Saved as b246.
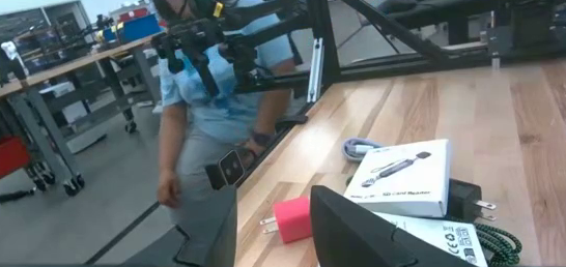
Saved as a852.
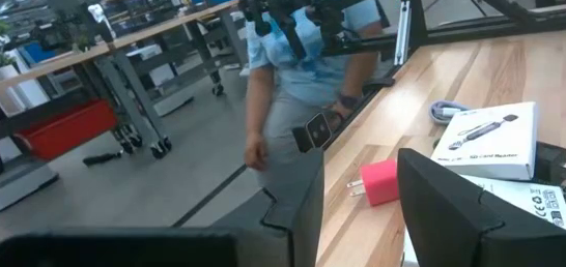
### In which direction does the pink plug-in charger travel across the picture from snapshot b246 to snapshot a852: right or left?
right

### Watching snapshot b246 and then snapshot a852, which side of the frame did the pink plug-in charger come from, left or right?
left

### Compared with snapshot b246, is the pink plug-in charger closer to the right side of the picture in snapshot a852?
yes

